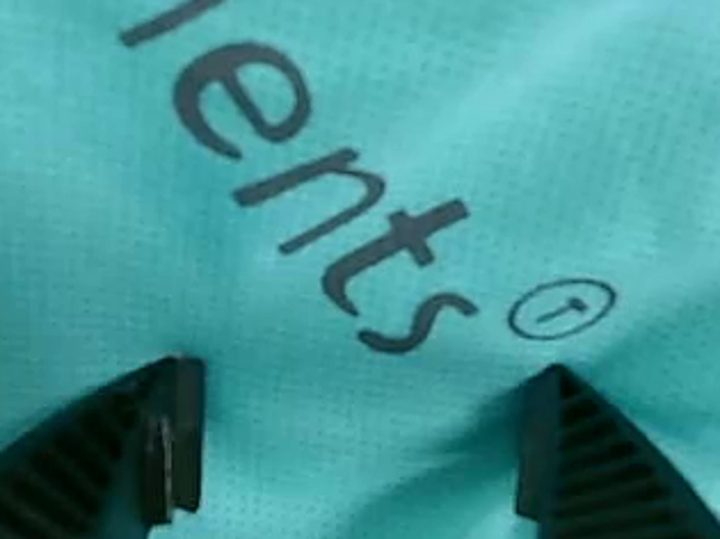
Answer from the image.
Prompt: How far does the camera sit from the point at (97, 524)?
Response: around 9.8cm

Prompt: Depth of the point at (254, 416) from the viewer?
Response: around 12.7cm

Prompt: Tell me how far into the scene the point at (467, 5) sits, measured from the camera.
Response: around 10.1cm

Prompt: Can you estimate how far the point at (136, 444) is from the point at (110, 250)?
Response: around 2.1cm

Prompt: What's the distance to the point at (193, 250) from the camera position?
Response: around 11.2cm

